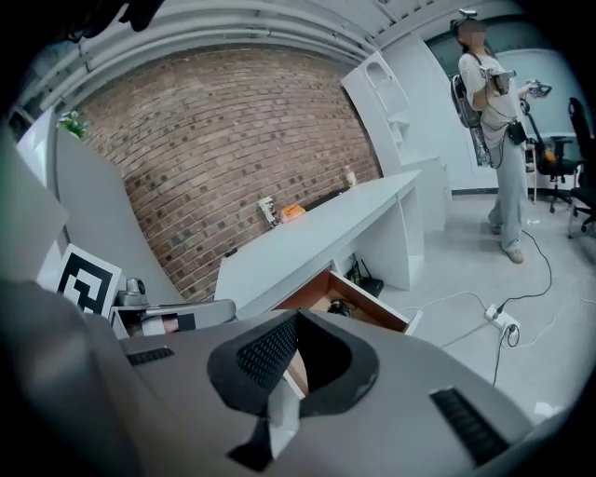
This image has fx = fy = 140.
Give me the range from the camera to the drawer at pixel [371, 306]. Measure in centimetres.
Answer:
35.0 cm
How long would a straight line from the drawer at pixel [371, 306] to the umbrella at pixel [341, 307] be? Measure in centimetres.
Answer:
9.2 cm
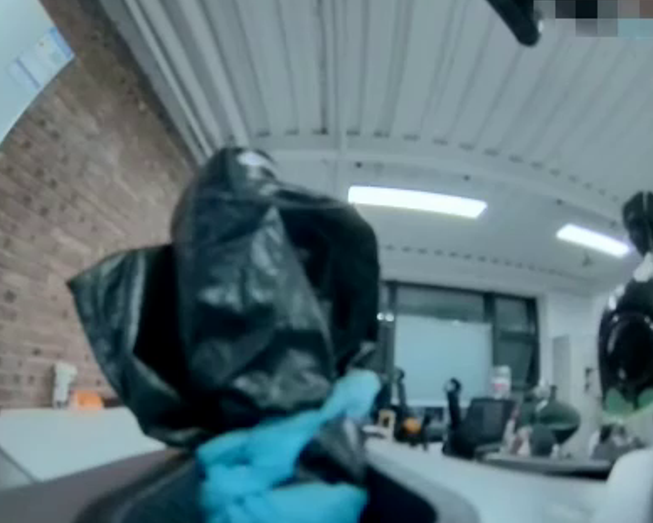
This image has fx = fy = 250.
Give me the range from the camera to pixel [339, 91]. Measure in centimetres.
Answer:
167.2 cm
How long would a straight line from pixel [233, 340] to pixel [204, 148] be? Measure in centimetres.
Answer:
198.7 cm
